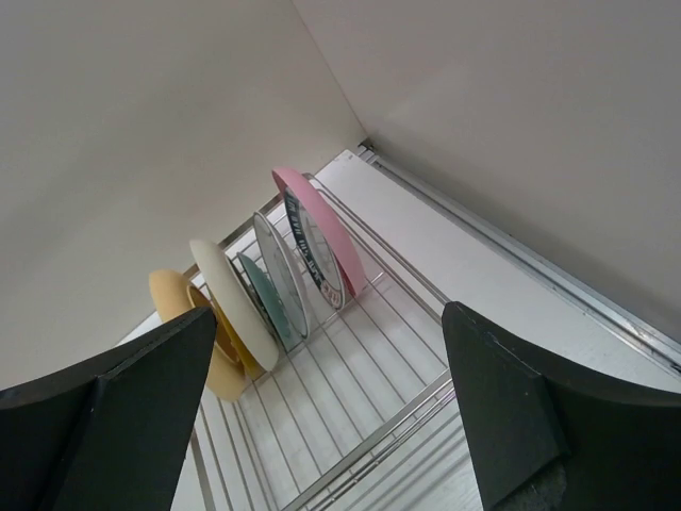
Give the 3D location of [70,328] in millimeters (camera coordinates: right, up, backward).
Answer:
(-499, -128, -764)

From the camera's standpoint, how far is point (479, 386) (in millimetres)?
110

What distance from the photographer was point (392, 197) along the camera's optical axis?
2.267ft

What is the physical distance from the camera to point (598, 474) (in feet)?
0.198

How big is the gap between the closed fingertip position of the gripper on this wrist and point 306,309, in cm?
36.8

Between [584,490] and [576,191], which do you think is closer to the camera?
[584,490]

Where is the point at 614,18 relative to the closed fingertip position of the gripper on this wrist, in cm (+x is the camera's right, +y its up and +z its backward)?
(17.1, 16.6, -10.5)

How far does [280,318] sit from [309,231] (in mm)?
126

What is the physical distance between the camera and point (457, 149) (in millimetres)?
554

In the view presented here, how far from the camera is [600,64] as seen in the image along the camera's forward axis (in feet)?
0.933

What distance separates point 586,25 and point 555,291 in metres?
0.288

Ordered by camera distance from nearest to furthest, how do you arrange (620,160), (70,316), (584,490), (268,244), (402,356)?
(584,490)
(620,160)
(402,356)
(268,244)
(70,316)

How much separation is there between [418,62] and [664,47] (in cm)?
27.9

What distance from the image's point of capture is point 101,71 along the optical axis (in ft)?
1.939

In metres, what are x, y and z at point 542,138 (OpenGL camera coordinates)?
(0.188, 0.112, -0.393)

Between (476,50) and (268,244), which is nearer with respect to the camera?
(476,50)

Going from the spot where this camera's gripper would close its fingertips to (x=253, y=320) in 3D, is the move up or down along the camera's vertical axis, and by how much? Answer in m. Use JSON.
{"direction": "down", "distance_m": 0.052}

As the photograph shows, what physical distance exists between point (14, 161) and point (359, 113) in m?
0.551

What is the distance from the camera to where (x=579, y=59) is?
296 millimetres

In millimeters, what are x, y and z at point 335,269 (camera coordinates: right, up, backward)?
(-8, -13, -504)

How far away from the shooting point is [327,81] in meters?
0.749

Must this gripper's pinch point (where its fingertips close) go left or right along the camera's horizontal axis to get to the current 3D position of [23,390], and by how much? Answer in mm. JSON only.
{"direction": "left", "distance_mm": 55}

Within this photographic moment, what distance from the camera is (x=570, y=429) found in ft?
0.215

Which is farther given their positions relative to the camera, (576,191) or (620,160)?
(576,191)

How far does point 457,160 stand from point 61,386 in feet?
1.848

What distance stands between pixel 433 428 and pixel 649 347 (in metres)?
0.227

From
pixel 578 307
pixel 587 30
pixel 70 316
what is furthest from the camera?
pixel 70 316
